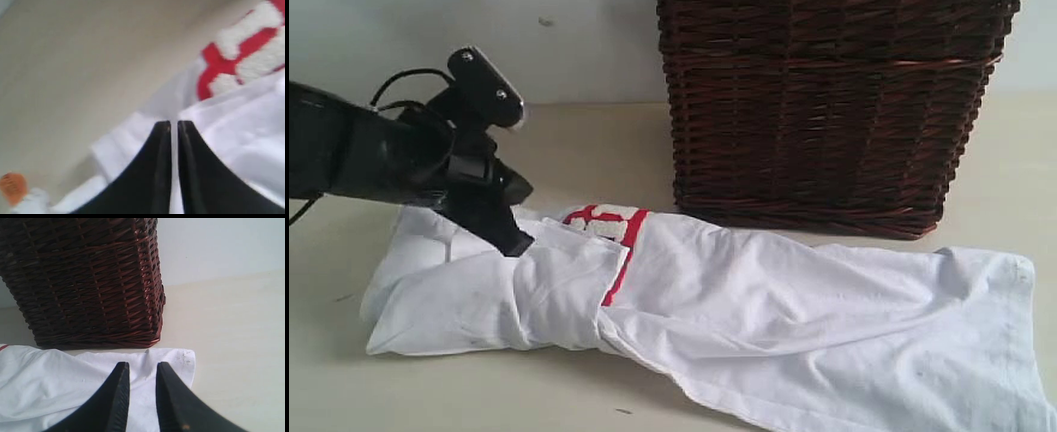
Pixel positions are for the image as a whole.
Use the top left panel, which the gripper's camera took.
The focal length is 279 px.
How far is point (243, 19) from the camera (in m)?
0.197
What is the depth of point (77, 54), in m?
0.277
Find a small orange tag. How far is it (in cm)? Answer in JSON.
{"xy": [10, 186], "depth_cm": 23.6}
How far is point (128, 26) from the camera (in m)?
0.269
